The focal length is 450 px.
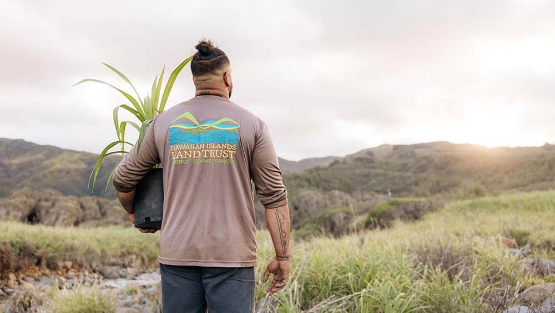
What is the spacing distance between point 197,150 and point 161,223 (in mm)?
659

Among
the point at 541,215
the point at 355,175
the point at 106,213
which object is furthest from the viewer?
the point at 355,175

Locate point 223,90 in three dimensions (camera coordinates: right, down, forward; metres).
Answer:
(-0.35, -0.42, 2.90)

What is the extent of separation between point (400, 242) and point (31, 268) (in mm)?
6611

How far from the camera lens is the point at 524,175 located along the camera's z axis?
95.9 feet

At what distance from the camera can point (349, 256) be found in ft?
18.4

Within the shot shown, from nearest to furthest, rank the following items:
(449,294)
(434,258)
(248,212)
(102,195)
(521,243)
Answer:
1. (248,212)
2. (449,294)
3. (434,258)
4. (521,243)
5. (102,195)

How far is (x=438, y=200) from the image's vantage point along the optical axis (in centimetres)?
1767

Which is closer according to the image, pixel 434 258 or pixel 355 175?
pixel 434 258

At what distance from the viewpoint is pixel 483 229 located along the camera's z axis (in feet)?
30.6

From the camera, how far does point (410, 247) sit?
689 cm

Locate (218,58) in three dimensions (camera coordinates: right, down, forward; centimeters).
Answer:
(-37, -62, 285)

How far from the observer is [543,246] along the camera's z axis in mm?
7570

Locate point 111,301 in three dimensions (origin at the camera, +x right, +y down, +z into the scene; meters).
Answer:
(-2.08, 1.81, 5.62)

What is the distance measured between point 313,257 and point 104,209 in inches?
603

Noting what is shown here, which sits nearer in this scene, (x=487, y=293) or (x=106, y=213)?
(x=487, y=293)

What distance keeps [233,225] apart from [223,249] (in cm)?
15

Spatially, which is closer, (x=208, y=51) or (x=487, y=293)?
(x=208, y=51)

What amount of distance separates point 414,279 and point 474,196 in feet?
54.1

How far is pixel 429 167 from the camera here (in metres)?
44.1

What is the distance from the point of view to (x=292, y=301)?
14.5 ft

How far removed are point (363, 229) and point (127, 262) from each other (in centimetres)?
614

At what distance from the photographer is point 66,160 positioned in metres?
34.8
